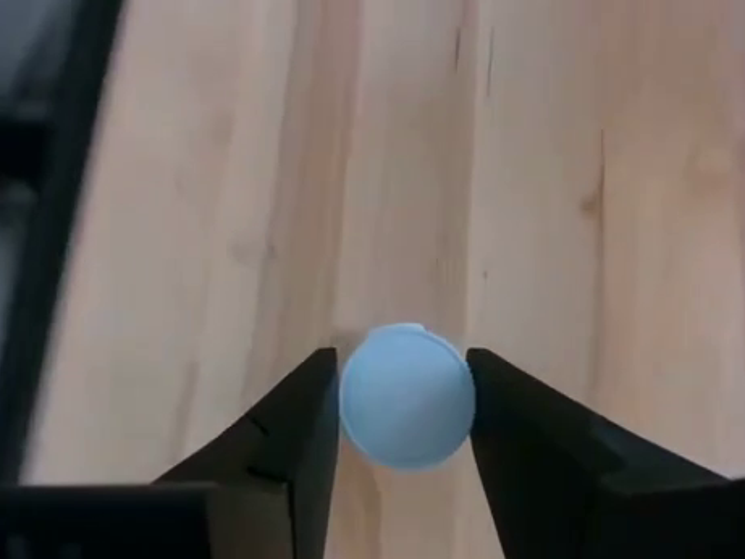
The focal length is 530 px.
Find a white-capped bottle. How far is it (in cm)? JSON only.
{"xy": [406, 401], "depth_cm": 9.5}
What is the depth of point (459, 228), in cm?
18.4
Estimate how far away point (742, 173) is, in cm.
18.1
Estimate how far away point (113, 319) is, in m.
0.19
